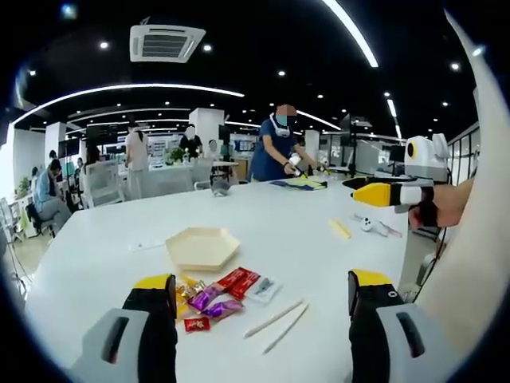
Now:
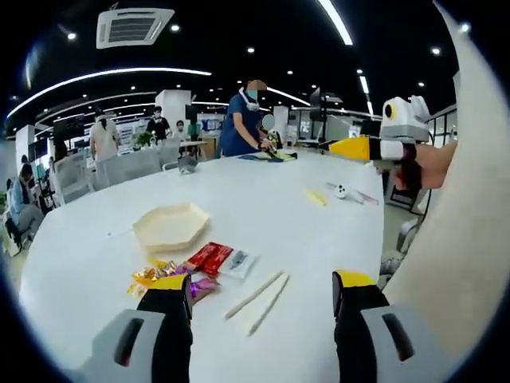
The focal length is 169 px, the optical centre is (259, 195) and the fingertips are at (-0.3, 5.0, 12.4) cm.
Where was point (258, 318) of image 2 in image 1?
[275, 339]
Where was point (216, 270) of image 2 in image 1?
[242, 294]
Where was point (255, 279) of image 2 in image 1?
[277, 305]
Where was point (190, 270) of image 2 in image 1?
[219, 291]
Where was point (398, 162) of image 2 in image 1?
[416, 205]
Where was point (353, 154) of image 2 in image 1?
[375, 200]
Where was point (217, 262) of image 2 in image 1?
[244, 287]
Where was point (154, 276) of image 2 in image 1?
[183, 292]
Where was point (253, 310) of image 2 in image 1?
[271, 332]
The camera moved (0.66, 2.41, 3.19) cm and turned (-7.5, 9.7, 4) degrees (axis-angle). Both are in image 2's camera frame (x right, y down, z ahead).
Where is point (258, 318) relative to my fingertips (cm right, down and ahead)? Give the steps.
Same point in image 1: (275, 339)
Lens distortion: too large to triangulate
Depth ≈ 20.1 cm
Right of the camera ≈ -0.2 cm
Down from the camera ≈ 18.2 cm
Offset = (right, down, depth) - fingertips = (-0.2, 18.2, 20.1) - (-0.3, 5.0, 12.4) = (0.1, 13.2, 7.7) cm
If I closed now, would that point be between the fingertips? no
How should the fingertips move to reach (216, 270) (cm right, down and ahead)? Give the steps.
Same point in image 1: (242, 294)
Lens distortion: too large to triangulate
Depth ≈ 28.0 cm
Right of the camera ≈ -7.9 cm
Down from the camera ≈ 13.8 cm
Offset = (right, down, depth) - fingertips = (-7.9, 13.8, 28.0) - (-0.3, 5.0, 12.4) = (-7.6, 8.8, 15.6) cm
If I closed now, would that point be between the fingertips? no
